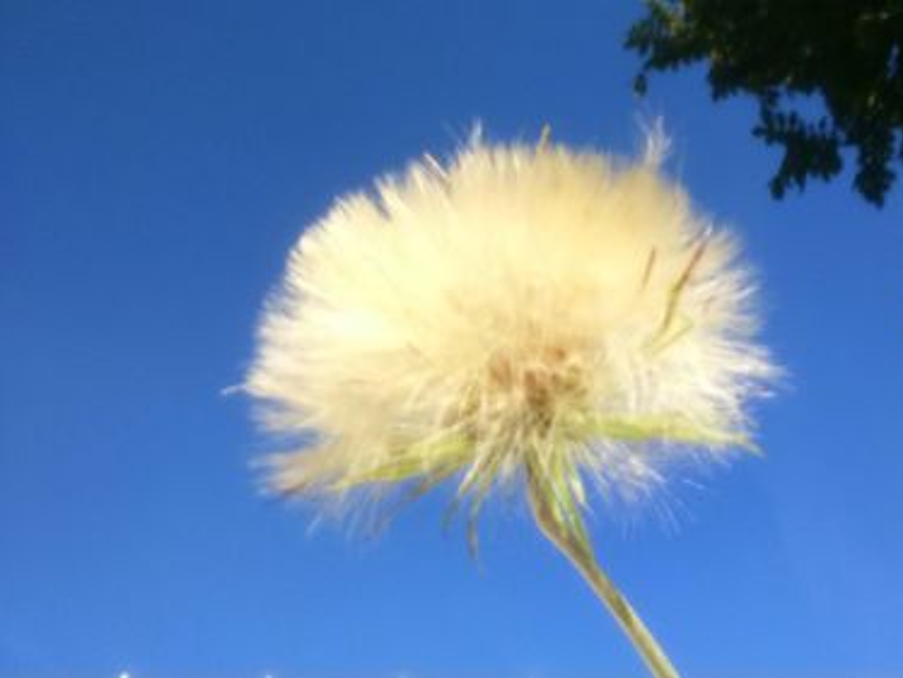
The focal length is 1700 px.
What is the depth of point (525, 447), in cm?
13.4
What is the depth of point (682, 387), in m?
0.14
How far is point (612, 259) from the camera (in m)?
0.14
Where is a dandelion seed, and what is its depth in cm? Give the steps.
Location: (510, 341)
Edges: (254, 365), (752, 326)
Span in the image = √((752 - 254)² + (365 - 326)²) = 500 px
True span ≈ 4.1 cm
Depth = focal length · true span / span in the image = 1700 · 4.1 / 500 = 13.9 cm
